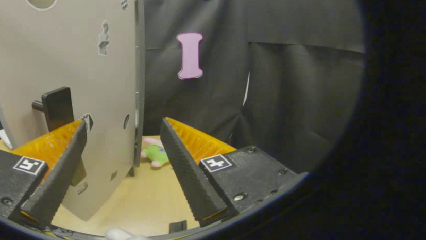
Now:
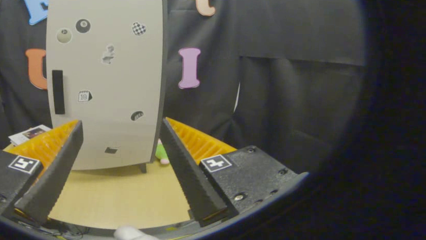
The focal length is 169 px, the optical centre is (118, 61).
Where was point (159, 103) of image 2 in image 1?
[138, 99]
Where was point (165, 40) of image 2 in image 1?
[140, 18]
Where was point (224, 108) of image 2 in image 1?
[232, 101]
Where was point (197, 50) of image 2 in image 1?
[198, 36]
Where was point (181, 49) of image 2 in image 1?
[179, 35]
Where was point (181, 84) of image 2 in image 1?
[180, 75]
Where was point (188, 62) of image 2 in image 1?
[188, 49]
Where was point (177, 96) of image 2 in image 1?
[177, 89]
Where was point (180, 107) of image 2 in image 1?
[181, 100]
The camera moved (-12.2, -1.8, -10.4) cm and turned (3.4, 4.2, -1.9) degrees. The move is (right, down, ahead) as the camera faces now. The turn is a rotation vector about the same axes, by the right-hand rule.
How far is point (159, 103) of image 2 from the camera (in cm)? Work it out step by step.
Match in image 1: (138, 99)
Lens distortion: too large to triangulate
Depth by eye ~ 54.5 cm
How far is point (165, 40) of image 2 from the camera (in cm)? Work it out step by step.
Match in image 1: (140, 18)
Lens distortion: too large to triangulate
Depth by eye ~ 52.3 cm
